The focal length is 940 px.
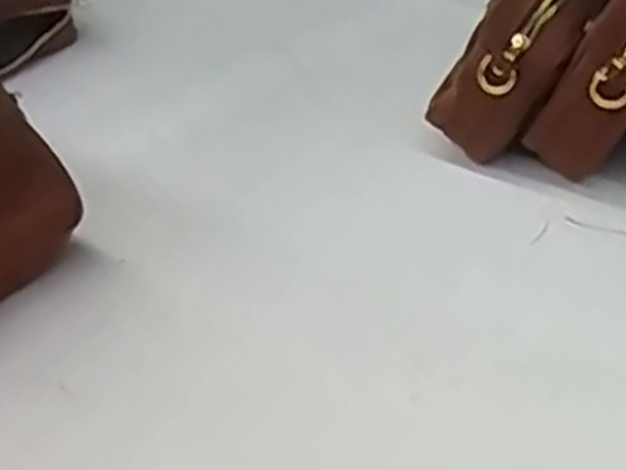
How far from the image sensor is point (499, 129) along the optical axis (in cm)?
60.0

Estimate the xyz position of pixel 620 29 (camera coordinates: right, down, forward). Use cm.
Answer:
(17.4, -11.5, 53.6)

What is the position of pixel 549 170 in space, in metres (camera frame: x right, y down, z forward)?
(0.155, -0.042, 0.616)

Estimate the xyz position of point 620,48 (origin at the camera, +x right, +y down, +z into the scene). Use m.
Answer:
(0.174, -0.105, 0.536)

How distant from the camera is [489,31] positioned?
0.582 meters

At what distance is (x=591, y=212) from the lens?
0.587 m

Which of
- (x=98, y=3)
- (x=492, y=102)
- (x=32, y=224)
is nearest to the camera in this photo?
(x=32, y=224)

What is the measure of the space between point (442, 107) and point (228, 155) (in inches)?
6.00

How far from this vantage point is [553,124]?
579mm

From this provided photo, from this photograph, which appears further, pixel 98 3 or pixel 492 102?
pixel 98 3

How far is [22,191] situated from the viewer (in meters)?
0.521

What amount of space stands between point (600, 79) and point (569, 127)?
0.041 meters

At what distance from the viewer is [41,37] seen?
33.75 inches

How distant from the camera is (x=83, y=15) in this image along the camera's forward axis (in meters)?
0.932

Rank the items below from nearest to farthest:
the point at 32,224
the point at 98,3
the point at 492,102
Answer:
the point at 32,224 < the point at 492,102 < the point at 98,3

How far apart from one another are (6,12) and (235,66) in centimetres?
22.2

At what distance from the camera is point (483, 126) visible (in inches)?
23.75

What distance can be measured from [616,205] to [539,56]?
10.7 centimetres

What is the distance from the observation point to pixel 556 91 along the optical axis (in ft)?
1.869

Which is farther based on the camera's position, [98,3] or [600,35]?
[98,3]

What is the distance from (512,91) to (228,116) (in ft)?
0.726

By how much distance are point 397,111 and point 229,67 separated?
0.461 ft
